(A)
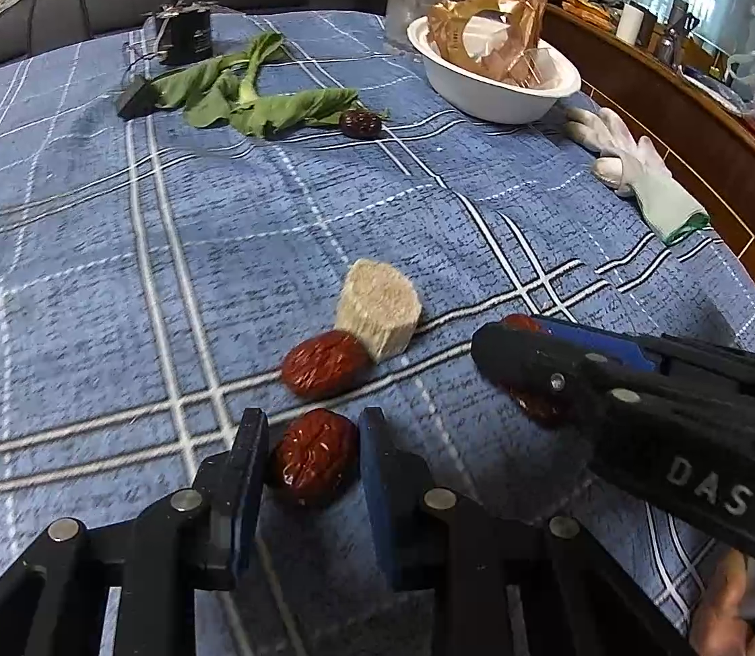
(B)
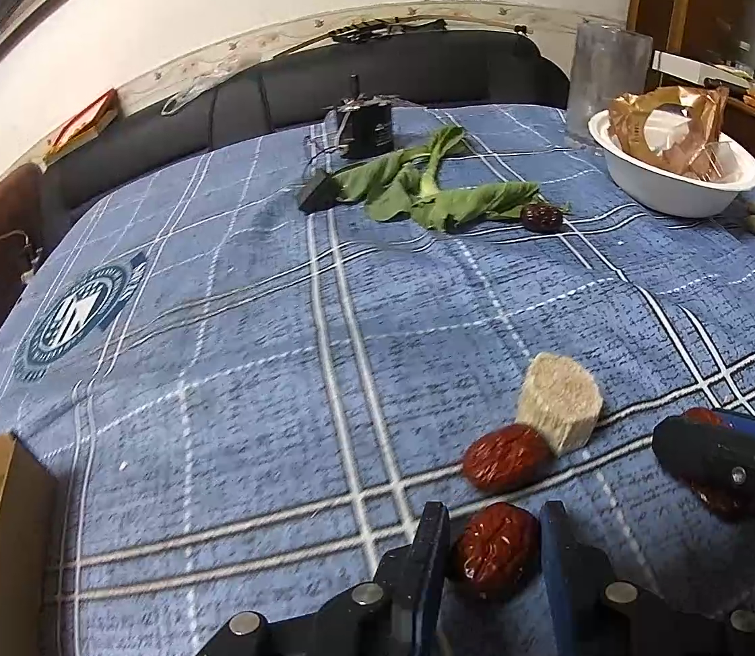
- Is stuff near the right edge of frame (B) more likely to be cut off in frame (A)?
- no
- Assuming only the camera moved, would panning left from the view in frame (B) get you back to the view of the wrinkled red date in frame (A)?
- no
